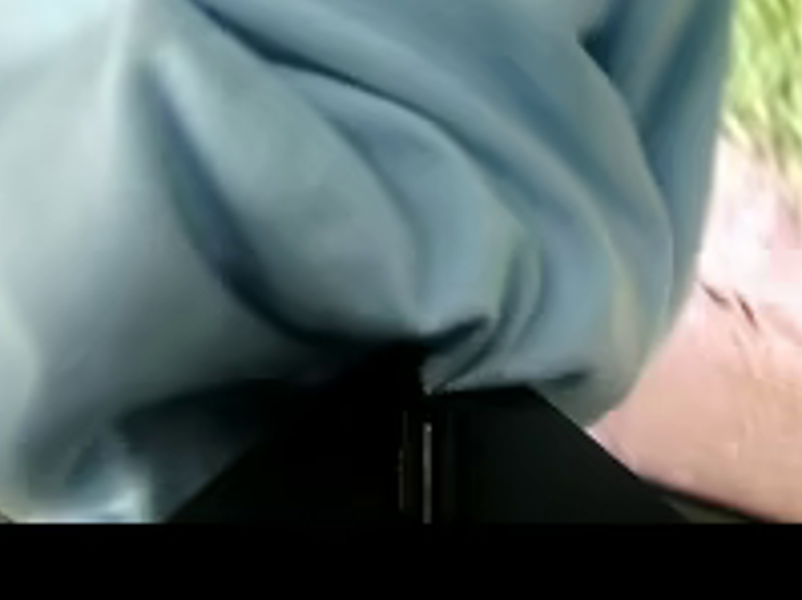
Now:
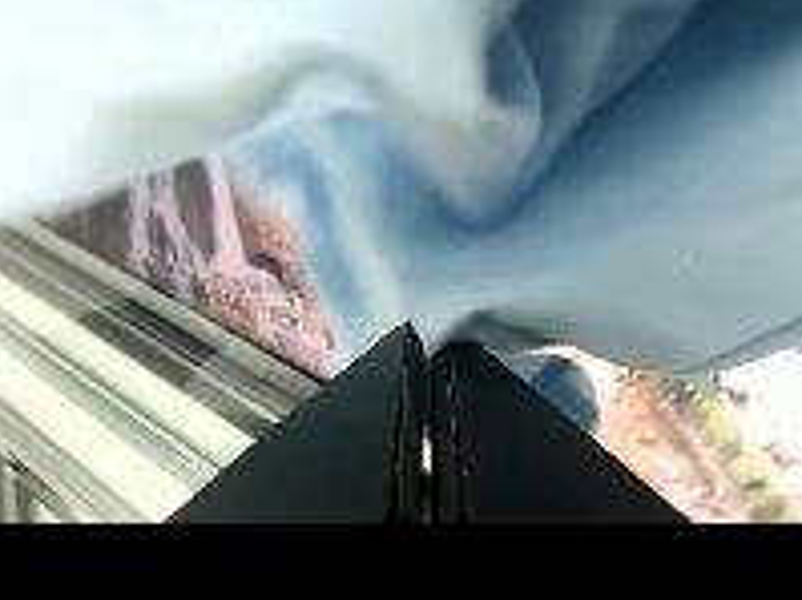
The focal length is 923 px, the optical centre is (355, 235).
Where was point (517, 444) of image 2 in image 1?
on the gripper
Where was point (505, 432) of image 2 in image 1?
on the gripper
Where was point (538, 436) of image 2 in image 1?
on the gripper
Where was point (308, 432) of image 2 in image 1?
on the gripper
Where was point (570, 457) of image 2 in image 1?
on the gripper
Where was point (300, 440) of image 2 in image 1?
on the gripper
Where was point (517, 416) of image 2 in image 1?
on the gripper
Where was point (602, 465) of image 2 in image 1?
on the gripper
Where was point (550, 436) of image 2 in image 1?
on the gripper
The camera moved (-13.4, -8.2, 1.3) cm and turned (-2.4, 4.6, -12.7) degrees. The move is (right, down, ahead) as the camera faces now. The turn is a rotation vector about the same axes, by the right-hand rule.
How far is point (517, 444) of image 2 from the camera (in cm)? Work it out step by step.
Same point in image 1: it moves with the camera, so can't triangulate
Depth ≈ 12.1 cm
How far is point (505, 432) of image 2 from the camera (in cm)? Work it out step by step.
Same point in image 1: it moves with the camera, so can't triangulate
Depth ≈ 12.4 cm
